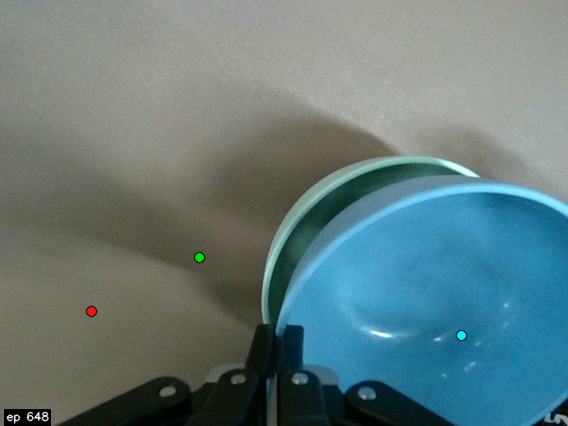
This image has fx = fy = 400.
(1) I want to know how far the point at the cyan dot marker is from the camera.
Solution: approx. 19.7 cm
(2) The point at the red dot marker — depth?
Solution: approx. 22.8 cm
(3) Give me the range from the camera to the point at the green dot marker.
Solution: approx. 22.8 cm
